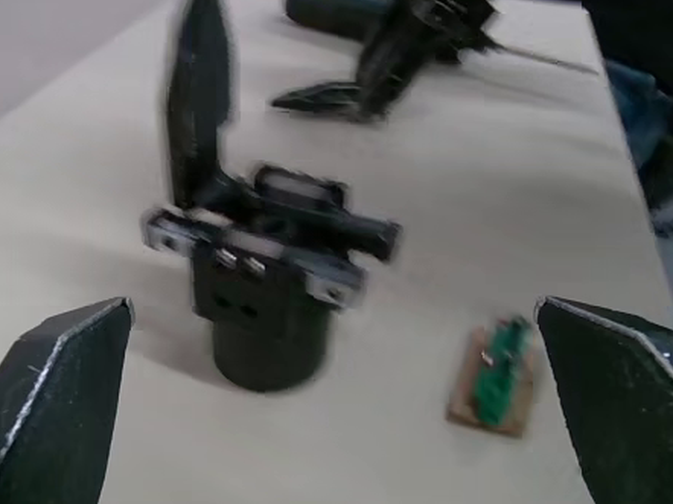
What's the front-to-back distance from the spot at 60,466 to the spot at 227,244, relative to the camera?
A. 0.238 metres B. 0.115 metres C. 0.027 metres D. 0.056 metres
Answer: B
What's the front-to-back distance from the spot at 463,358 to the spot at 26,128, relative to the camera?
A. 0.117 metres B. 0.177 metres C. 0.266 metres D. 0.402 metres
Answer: A
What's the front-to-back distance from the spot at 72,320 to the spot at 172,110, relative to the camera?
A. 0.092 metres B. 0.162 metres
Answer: A
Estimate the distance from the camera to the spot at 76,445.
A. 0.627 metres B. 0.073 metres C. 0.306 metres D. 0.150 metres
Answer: B
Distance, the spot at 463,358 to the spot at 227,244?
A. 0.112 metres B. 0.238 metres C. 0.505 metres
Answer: A
